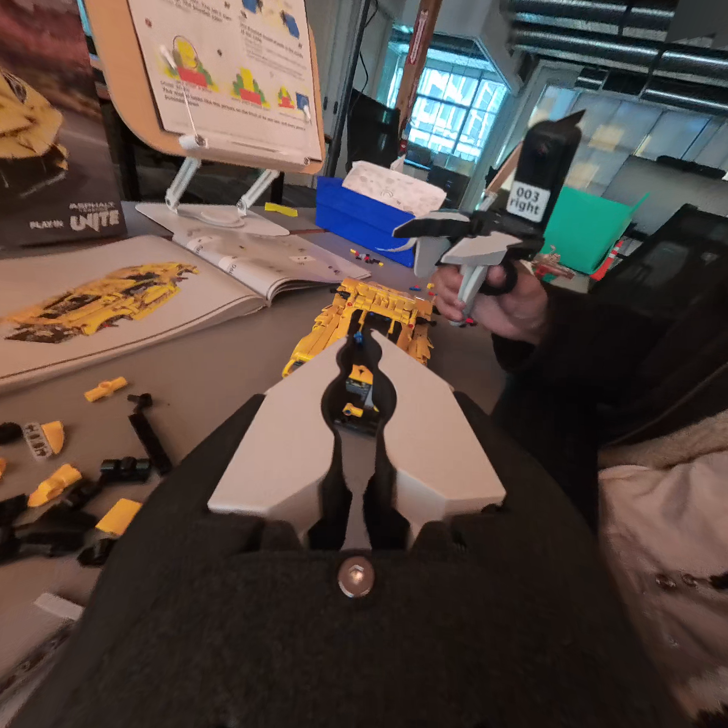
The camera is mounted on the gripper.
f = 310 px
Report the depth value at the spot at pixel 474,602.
about 0.047m
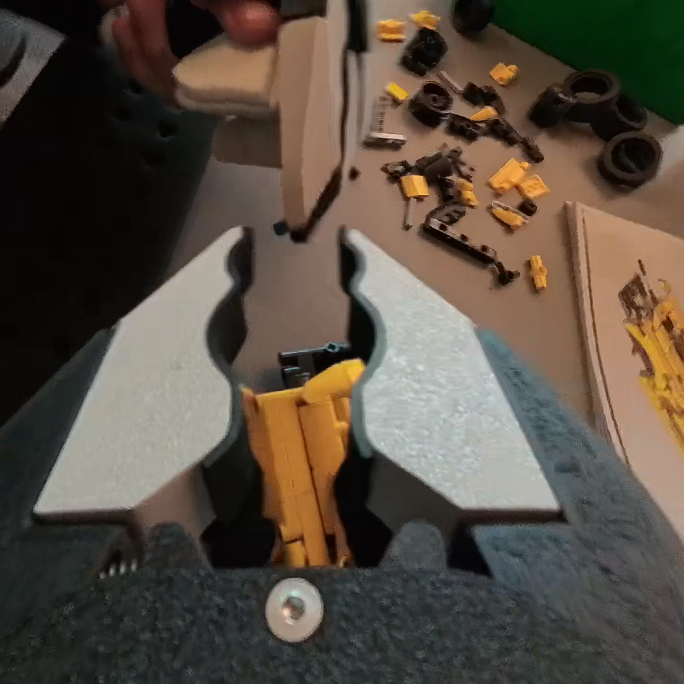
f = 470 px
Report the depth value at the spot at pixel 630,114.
about 0.425m
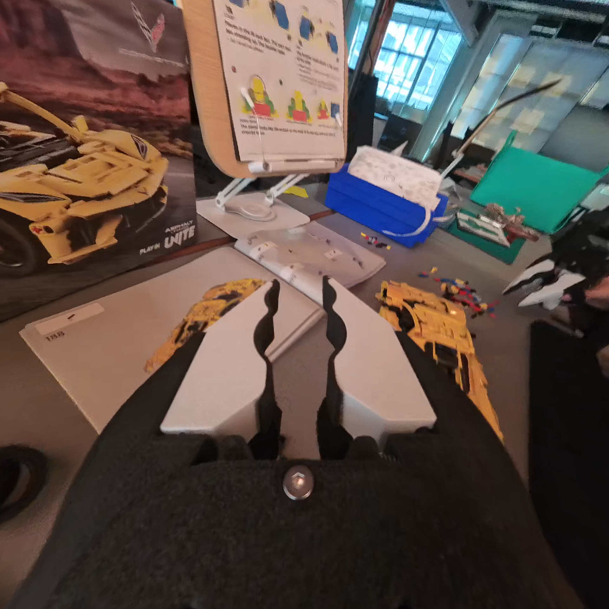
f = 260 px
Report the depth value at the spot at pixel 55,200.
about 0.236m
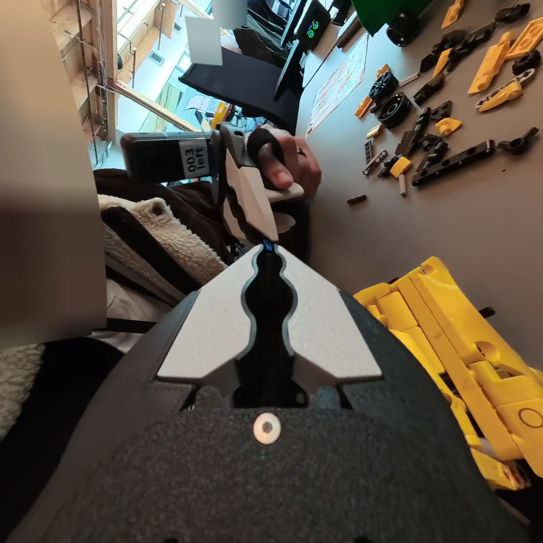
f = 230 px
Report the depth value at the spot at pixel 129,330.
about 0.269m
